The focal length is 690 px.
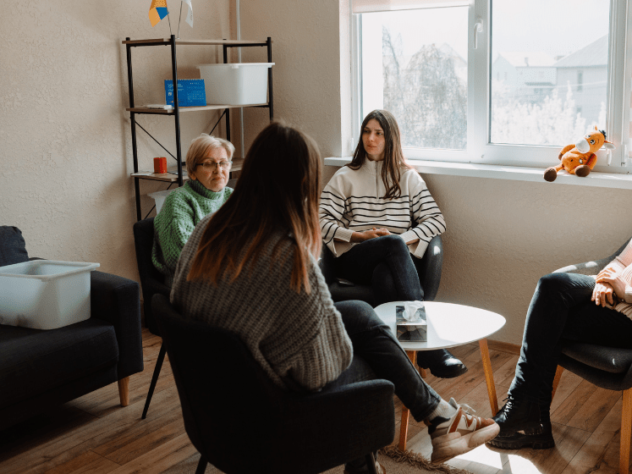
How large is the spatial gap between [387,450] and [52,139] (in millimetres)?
2166

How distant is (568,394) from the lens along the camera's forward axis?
9.54 feet

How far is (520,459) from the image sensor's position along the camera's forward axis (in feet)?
7.87

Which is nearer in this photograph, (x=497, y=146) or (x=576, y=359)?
(x=576, y=359)

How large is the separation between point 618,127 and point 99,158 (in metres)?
2.54

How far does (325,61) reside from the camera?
12.7ft

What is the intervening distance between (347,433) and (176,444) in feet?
3.56

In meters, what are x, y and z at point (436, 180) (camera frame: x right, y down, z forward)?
(0.62, -0.29, 3.52)

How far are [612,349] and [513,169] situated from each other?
3.96 ft

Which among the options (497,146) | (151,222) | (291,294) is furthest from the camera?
(497,146)

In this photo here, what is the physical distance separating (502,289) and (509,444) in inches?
42.7

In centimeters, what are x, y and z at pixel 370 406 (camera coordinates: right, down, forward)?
(14, 43, 172)

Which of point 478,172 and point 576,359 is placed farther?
point 478,172

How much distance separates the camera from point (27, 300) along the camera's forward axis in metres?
2.66

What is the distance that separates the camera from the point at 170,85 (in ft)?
11.6

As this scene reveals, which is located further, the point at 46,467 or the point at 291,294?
the point at 46,467

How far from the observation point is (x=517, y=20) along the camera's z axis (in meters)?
3.28

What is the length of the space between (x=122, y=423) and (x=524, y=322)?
1.93m

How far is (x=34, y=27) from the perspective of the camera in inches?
128

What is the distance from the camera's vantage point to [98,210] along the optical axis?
11.9 ft

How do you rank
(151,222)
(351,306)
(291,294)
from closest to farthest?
(291,294), (351,306), (151,222)

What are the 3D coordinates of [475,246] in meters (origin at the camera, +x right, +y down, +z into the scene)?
(0.81, 0.05, 3.45)

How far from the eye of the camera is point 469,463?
2.38 m
